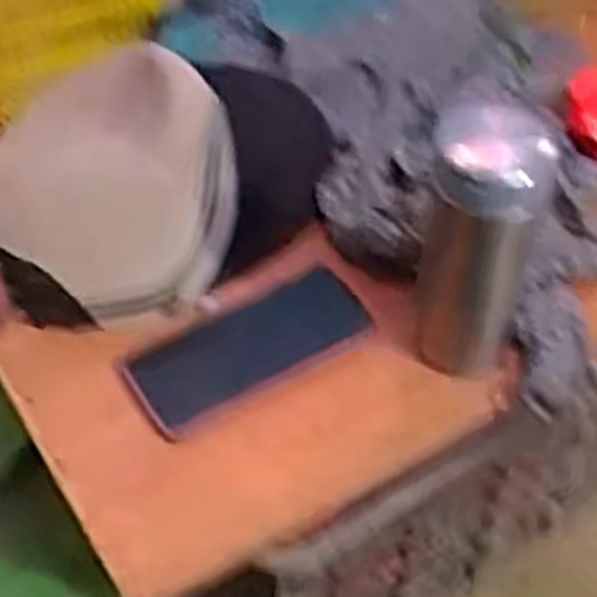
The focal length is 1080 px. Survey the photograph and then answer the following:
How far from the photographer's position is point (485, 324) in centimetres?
73.4

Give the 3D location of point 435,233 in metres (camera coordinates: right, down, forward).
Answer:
(0.095, -0.045, 0.747)

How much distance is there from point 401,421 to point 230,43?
449mm

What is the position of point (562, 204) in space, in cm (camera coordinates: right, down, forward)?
(21.0, -7.5, 84.3)

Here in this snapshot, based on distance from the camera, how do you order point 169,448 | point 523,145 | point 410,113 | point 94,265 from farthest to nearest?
point 410,113
point 94,265
point 169,448
point 523,145

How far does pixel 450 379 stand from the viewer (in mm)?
739

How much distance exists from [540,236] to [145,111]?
0.992 feet

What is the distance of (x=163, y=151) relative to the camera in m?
0.768

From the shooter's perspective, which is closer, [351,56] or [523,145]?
[523,145]

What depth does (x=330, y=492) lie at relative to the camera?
2.261 ft

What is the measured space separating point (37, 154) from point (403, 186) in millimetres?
266

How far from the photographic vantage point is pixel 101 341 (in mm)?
752

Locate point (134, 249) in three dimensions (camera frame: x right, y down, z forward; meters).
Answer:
(-0.115, -0.034, 0.782)

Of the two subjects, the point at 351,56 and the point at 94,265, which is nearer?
the point at 94,265

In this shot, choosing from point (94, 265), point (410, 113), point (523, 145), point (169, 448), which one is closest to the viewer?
point (523, 145)

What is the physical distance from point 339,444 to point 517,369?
0.457ft

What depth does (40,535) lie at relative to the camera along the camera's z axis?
941 mm

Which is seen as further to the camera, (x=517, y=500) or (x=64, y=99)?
(x=517, y=500)

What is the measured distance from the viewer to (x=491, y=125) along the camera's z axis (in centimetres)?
62.4

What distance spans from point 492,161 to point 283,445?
229 millimetres

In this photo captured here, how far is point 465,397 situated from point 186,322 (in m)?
0.203

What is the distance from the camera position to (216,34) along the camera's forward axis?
3.342 ft

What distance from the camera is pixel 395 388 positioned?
727 millimetres
